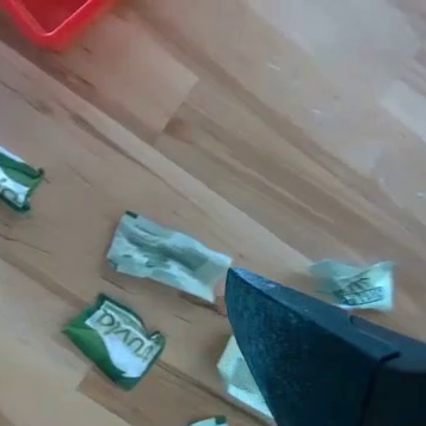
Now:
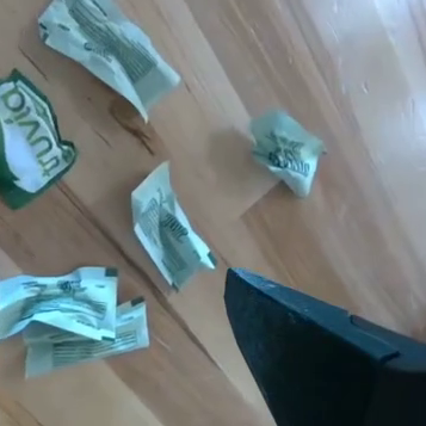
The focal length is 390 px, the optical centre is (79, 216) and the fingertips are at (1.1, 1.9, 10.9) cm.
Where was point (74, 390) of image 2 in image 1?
out of view
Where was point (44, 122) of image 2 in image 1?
[133, 328]
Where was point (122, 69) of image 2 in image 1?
[181, 268]
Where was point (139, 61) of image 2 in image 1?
[193, 258]
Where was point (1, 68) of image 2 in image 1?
[92, 294]
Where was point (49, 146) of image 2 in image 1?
[141, 343]
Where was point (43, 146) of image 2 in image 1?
[137, 344]
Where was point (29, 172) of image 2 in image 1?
[131, 363]
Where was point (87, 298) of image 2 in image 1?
out of view
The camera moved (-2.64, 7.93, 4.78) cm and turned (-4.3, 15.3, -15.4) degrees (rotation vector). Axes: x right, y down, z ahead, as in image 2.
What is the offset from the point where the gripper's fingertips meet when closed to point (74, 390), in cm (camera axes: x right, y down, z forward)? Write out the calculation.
Match in image 1: out of view, so can't triangulate
Depth by eye ~ 19.4 cm
Right of the camera = (x - centre x) * depth / focal length = (74 - 79) * 19.4 / 390 = -0.2 cm
Down from the camera = (y - centre y) * depth / focal length = (390 - 216) * 19.4 / 390 = 8.7 cm
Offset = (right, down, depth) - fingertips = (-0.2, 8.7, 19.4) - (1.1, 1.9, 10.9) = (-1.3, 6.8, 8.5) cm
If I closed now, would that point be between the fingertips? no
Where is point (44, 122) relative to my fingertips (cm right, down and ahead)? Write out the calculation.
Match in image 1: (133, 328)
Lens distortion: small
With the camera's turn undone = (133, 328) rotated by (4.3, -15.3, 15.4) degrees = (2, 294)
Shift in y = 294 - 122 = 172 px
Pixels from centre = 294 - 216 = 78 px
Depth = (focal length * move down - pixels from centre * move ahead) / shift = (390 * 7.93 - 78 * 4.78) / 172 = (3092.7 - 372.84) / 172 = 2719.86 / 172 = 15.8 cm
Right of the camera = (x - centre x) * depth / focal length = (44 - 79) * 15.8 / 390 = -1.4 cm
Down from the camera = (y - centre y) * depth / focal length = (122 - 216) * 15.8 / 390 = -3.8 cm
Offset = (right, down, depth) - fingertips = (-1.4, -3.8, 15.8) - (1.1, 1.9, 10.9) = (-2.5, -5.7, 4.9) cm
If I closed now, would that point be between the fingertips? no
